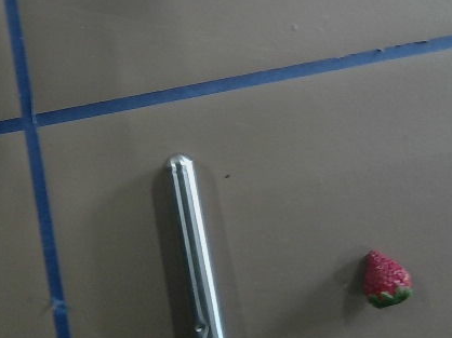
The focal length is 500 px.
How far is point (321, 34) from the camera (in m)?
0.378
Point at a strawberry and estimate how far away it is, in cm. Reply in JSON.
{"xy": [387, 279], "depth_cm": 33.7}
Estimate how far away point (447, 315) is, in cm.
36.1
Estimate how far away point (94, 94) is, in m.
0.372
